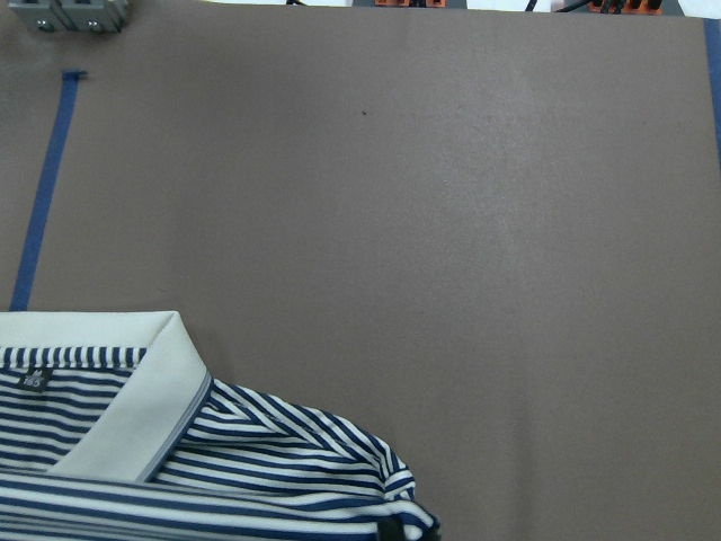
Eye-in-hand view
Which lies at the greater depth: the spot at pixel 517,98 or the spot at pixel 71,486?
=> The spot at pixel 517,98
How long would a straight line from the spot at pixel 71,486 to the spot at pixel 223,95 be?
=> 0.228 m
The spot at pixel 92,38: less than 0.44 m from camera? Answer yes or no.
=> Yes
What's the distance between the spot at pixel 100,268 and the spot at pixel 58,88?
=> 0.126 m
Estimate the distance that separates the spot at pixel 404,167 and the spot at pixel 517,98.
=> 0.084 m
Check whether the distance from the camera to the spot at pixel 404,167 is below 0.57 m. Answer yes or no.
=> Yes
